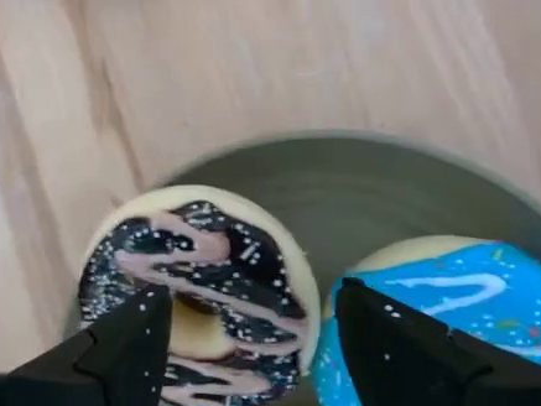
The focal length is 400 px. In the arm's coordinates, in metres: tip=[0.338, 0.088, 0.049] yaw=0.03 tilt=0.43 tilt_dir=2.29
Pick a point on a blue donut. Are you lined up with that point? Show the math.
Blue donut: at (448, 308)
Going straight down, the gripper lands at: (256, 289)
Offset right in the picture ≈ 0.053 m
Offset up in the picture ≈ -0.006 m
Picture right, in the arm's axes = (cos(yaw), sin(yaw)) = (cos(0.03), sin(0.03)) = (1.000, 0.030)
Picture up, in the arm's axes = (-sin(yaw), cos(yaw)) = (-0.030, 1.000)
Move = offset right × picture right + offset up × picture up = 0.053 × (1.000, 0.030) + (-0.006) × (-0.030, 1.000) = (0.053, -0.004) m
New position = tip + move = (0.338, 0.088) + (0.053, -0.004) = (0.391, 0.084) m
Length of the move = √(0.053² + (-0.004)²) = 0.053 m
Lined up (within 0.02 m)? 0.053 ≥ 0.02, so no
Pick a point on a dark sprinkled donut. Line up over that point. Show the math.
Dark sprinkled donut: at (193, 291)
Going straight down, the gripper lands at: (256, 289)
Offset right in the picture ≈ -0.018 m
Offset up in the picture ≈ -0.001 m
Picture right, in the arm's axes = (cos(yaw), sin(yaw)) = (cos(0.03), sin(0.03)) = (1.000, 0.030)
Picture up, in the arm's axes = (-sin(yaw), cos(yaw)) = (-0.030, 1.000)
Move = offset right × picture right + offset up × picture up = -0.018 × (1.000, 0.030) + (-0.001) × (-0.030, 1.000) = (-0.018, -0.002) m
New position = tip + move = (0.338, 0.088) + (-0.018, -0.002) = (0.320, 0.086) m
Length of the move = √((-0.018)² + (-0.002)²) = 0.018 m
Lined up before moving (within 0.02 m)? 0.018 < 0.02, so yes
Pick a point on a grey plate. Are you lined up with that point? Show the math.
Grey plate: at (375, 186)
Going straight down, the gripper lands at: (256, 289)
Offset right in the picture ≈ 0.035 m
Offset up in the picture ≈ 0.032 m
Picture right, in the arm's axes = (cos(yaw), sin(yaw)) = (cos(0.03), sin(0.03)) = (1.000, 0.030)
Picture up, in the arm's axes = (-sin(yaw), cos(yaw)) = (-0.030, 1.000)
Move = offset right × picture right + offset up × picture up = 0.035 × (1.000, 0.030) + 0.032 × (-0.030, 1.000) = (0.034, 0.033) m
New position = tip + move = (0.338, 0.088) + (0.034, 0.033) = (0.372, 0.121) m
Length of the move = √(0.034² + 0.033²) = 0.047 m
Lined up (within 0.02 m)? 0.047 ≥ 0.02, so no
